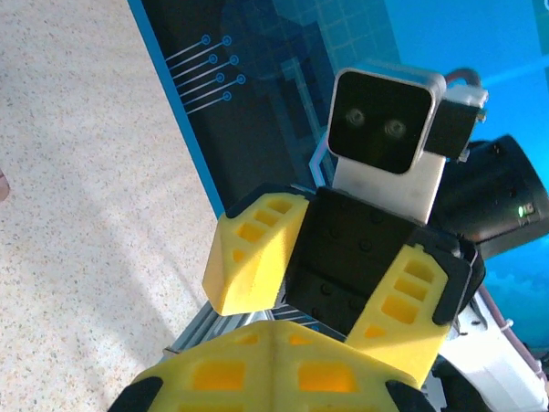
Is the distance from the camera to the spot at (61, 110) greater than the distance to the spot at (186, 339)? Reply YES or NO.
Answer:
NO
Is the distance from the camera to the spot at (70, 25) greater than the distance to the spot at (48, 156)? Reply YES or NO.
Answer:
YES
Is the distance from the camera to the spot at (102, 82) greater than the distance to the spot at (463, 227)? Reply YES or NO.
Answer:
YES
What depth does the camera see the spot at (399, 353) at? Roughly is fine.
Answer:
108 mm
